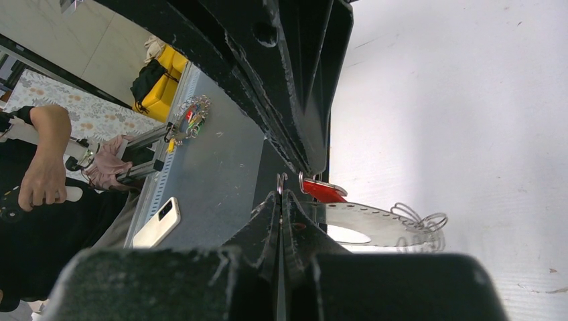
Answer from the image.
39 cm — is the point at (555, 295) closer than that to the camera?
Yep
camera to the point at (113, 134) distance pls
Give it in centimetres. No need to be exact. Digits only.
227
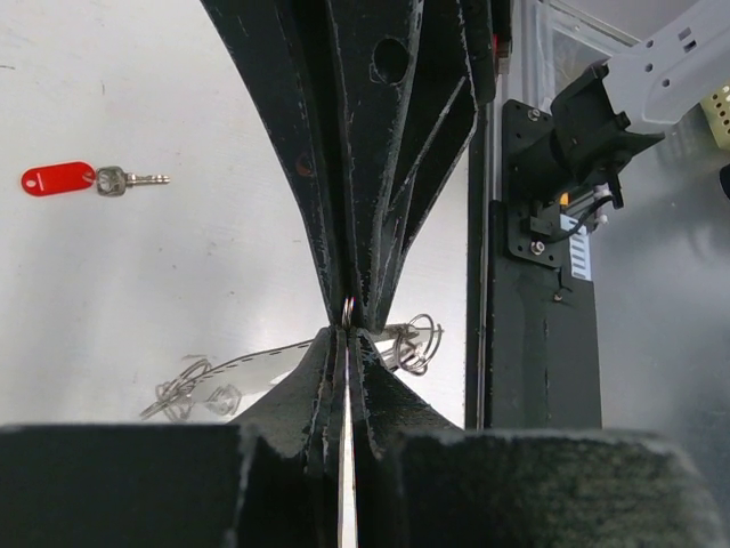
30 cm — is the point at (248, 199) closer than that to the camera?
Nope
camera to the point at (102, 289) distance pls
Give it in centimetres. No need to be exact. Digits only.
35
